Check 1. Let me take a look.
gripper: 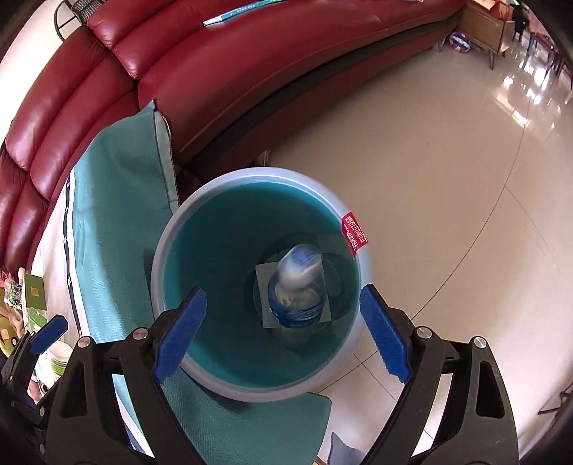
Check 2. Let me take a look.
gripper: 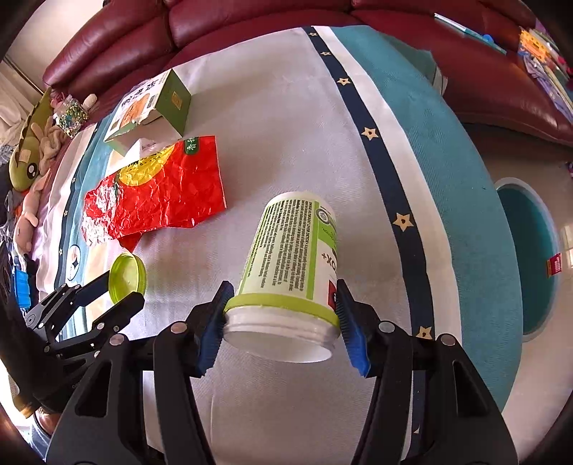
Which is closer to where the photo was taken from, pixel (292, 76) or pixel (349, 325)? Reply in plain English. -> Of pixel (292, 76) and pixel (349, 325), the one in front from the camera's view is pixel (349, 325).
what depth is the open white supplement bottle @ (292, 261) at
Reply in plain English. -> The open white supplement bottle @ (292, 261) is at a depth of 9.8 centimeters.
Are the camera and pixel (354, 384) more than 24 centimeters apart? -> no
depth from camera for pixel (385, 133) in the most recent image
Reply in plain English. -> Along the camera's viewing axis, pixel (385, 133) in the most recent image is 17.9 centimeters out.
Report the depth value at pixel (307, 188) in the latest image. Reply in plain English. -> The distance between the camera and pixel (307, 188) in the latest image comes out to 17.9 centimeters.
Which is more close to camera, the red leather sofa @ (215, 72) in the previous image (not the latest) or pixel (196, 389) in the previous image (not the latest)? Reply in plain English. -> Between the red leather sofa @ (215, 72) in the previous image (not the latest) and pixel (196, 389) in the previous image (not the latest), the one more in the foreground is pixel (196, 389) in the previous image (not the latest).
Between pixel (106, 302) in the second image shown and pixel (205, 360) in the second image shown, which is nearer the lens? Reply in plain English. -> In the depth comparison of pixel (205, 360) in the second image shown and pixel (106, 302) in the second image shown, the closer one is pixel (205, 360) in the second image shown.
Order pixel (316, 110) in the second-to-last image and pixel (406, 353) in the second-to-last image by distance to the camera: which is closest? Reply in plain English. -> When pixel (316, 110) in the second-to-last image and pixel (406, 353) in the second-to-last image are compared by distance to the camera, the closer is pixel (406, 353) in the second-to-last image.
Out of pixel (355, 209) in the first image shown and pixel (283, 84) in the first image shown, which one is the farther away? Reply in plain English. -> Of pixel (355, 209) in the first image shown and pixel (283, 84) in the first image shown, the more remote from the camera is pixel (355, 209) in the first image shown.
